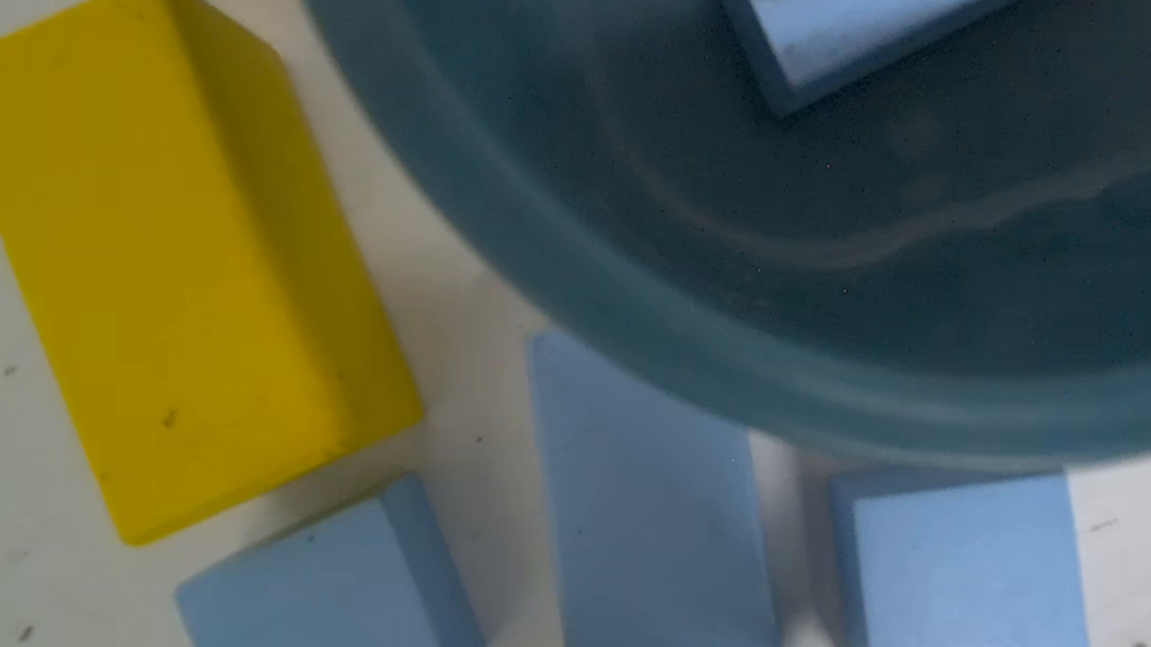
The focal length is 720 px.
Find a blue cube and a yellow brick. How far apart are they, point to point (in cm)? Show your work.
Blue cube: pixel (961, 584), depth ≈ 9.7 cm
Yellow brick: pixel (132, 124), depth ≈ 8.2 cm
Difference in the image plane ≈ 11.5 cm
Depth difference = 9.7 - 8.2 = 1.5 cm
Straight-line distance = √(difference in the image plane² + depth difference²) = √(11.5² + 1.5²) = 11.6 cm
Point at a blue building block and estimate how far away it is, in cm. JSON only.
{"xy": [329, 619], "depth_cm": 9.5}
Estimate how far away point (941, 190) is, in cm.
11.0
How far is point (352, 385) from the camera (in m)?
0.090
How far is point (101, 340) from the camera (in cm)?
8.1
